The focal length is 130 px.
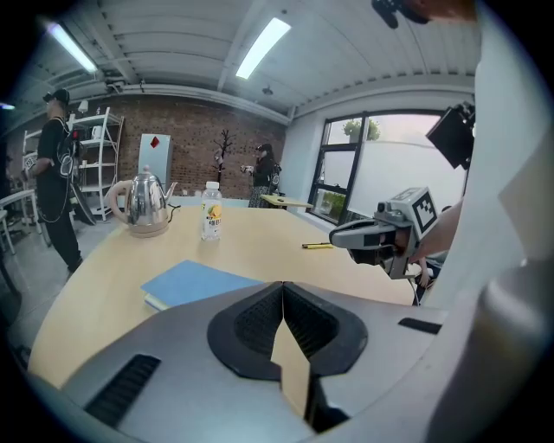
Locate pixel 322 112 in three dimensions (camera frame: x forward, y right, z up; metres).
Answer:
(2.099, 0.871, 2.160)

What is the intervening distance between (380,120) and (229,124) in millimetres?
2854

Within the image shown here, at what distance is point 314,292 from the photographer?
8.5 cm

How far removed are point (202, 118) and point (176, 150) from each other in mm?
831

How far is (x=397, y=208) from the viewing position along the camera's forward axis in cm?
18.0

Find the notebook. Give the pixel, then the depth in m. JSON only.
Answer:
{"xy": [200, 281], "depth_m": 0.231}

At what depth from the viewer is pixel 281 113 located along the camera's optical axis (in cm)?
274.2

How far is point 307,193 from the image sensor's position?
275.3cm

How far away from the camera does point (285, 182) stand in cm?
314.0

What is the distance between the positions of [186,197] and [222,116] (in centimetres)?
191.1

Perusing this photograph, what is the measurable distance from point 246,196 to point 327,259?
2.942 metres

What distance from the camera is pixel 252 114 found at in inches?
97.67

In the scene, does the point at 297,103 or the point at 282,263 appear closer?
the point at 282,263

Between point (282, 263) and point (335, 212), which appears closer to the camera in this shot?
point (282, 263)

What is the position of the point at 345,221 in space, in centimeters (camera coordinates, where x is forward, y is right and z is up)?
(211.6, 115.9, -0.5)

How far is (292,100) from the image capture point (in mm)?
2222

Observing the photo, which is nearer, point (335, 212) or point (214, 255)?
point (214, 255)

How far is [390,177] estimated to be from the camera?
1441 mm
